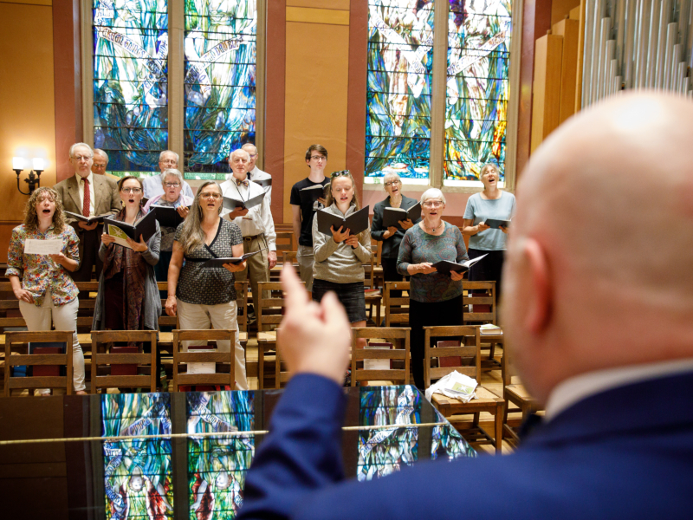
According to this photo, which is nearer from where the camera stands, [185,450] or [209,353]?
[185,450]

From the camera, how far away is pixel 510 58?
9308 mm

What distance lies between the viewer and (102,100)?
8.42 meters

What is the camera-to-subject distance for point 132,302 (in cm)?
446

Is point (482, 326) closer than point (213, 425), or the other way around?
point (213, 425)

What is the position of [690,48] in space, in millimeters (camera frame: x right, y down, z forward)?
(3219, -1980, 5532)

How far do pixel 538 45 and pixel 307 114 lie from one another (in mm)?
3620

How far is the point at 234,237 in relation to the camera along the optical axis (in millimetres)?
4315

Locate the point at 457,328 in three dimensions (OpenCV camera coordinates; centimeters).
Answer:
(74, 45, 392)

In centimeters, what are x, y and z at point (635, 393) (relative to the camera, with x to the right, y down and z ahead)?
(20, 9, 40)

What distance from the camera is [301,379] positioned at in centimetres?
53

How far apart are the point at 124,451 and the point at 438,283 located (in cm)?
258

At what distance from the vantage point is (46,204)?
4274 mm

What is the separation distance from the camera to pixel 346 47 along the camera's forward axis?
8.52 metres

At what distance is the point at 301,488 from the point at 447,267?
380 cm

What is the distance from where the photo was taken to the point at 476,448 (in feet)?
12.7

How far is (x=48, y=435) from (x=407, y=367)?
6.70 ft

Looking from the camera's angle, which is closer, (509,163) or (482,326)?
(482,326)

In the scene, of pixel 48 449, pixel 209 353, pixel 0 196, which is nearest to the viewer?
pixel 48 449

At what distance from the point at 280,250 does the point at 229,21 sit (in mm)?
3564

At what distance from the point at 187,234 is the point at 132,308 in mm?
789

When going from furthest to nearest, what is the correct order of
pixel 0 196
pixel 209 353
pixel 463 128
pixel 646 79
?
1. pixel 463 128
2. pixel 0 196
3. pixel 646 79
4. pixel 209 353

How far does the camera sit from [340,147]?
8.62 metres
